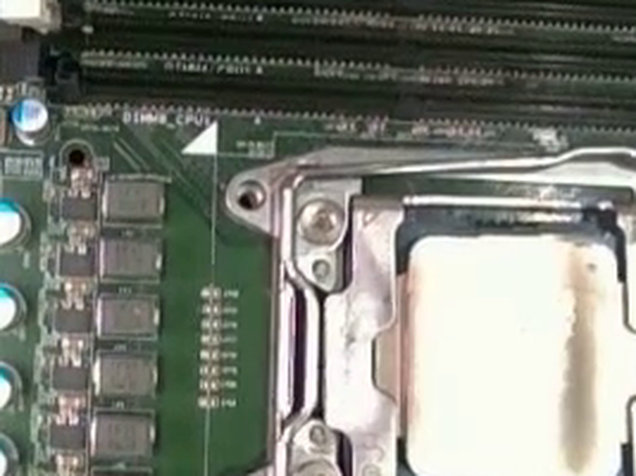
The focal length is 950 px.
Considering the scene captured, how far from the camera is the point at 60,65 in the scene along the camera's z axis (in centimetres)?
15.9

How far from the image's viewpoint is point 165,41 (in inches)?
6.87

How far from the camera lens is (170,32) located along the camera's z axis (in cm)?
17.5

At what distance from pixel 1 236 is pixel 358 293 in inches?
2.53

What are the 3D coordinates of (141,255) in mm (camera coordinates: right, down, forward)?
(-31, 3, 166)

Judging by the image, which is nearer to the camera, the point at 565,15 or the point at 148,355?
the point at 148,355

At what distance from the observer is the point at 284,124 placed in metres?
0.180

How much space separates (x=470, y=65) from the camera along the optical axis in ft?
0.607

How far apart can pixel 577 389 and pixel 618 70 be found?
0.062 metres

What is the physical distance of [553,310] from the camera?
0.578 feet

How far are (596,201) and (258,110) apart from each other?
66mm

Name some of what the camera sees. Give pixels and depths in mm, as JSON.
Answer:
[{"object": "steel-framed socket", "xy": [315, 324], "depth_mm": 172}, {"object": "green motherboard", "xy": [163, 39], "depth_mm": 175}]

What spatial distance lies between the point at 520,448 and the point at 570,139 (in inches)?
2.34

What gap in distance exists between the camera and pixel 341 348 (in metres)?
0.171

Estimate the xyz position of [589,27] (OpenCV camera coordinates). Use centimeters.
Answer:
(5.3, -4.2, 19.0)

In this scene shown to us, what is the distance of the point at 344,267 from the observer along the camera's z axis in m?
0.175
